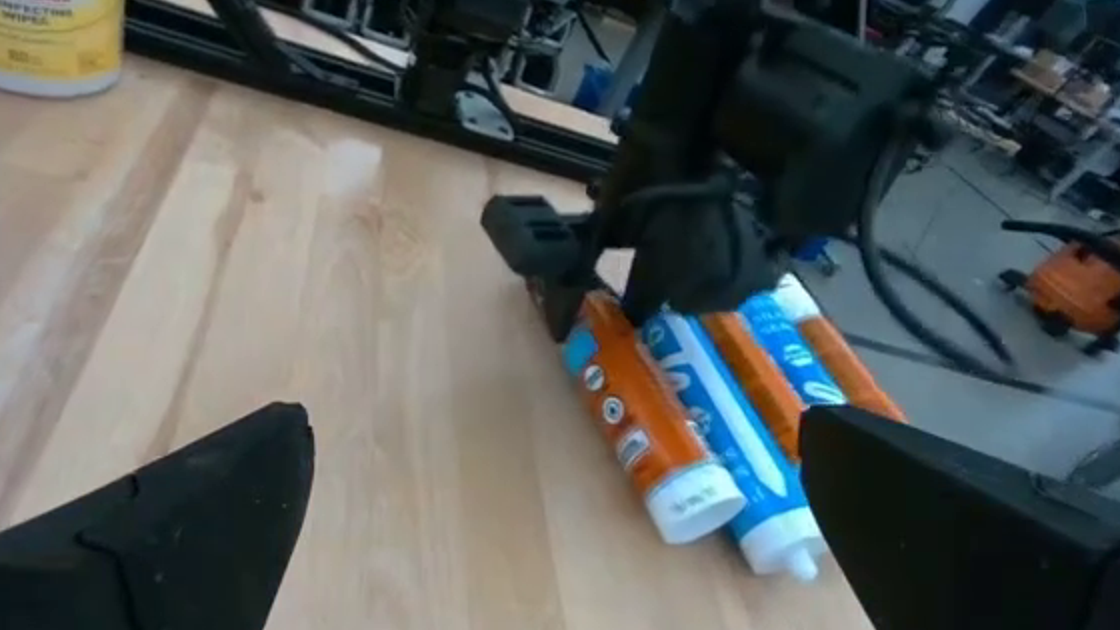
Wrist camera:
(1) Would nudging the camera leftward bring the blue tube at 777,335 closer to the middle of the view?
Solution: no
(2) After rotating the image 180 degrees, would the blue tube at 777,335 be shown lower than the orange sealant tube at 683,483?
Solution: yes
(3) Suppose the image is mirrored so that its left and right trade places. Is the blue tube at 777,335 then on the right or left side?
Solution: left
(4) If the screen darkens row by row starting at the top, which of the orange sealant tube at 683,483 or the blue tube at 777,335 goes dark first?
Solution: the blue tube
